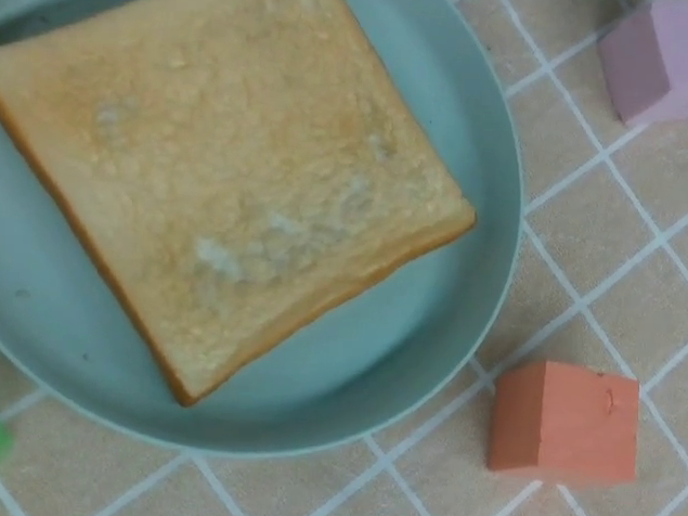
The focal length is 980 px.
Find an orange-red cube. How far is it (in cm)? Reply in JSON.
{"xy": [565, 422], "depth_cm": 31.0}
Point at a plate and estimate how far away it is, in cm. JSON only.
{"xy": [26, 297], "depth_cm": 28.9}
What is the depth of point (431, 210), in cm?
32.6
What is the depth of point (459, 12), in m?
0.341
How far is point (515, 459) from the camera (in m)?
0.318
